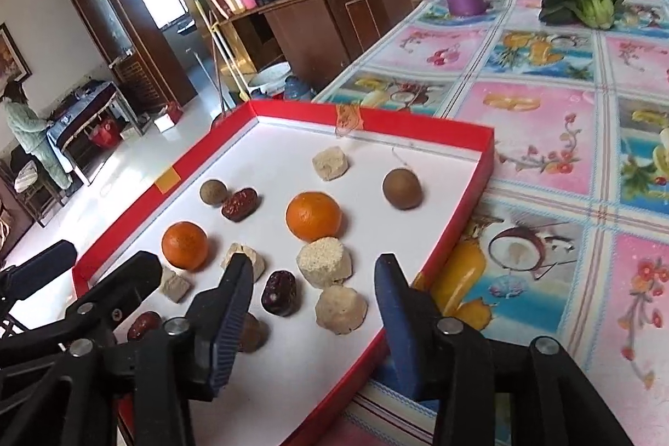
### Sweeping across the picture rightward, which of the dark date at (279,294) or the brown ball-shaped fruit at (400,187) gets touched first?
the dark date

### Suppose someone rolled the dark date directly at the brown ball-shaped fruit at (400,187). Would it head toward the right or left of the photo?
right

